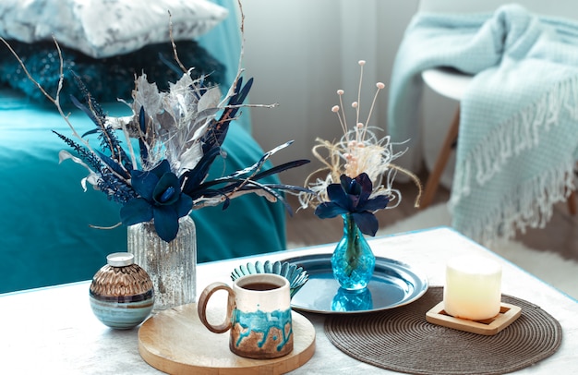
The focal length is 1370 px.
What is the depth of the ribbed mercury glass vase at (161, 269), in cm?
193.1
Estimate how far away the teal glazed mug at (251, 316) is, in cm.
178.9
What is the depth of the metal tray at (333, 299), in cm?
205.0
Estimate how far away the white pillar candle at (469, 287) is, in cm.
190.9
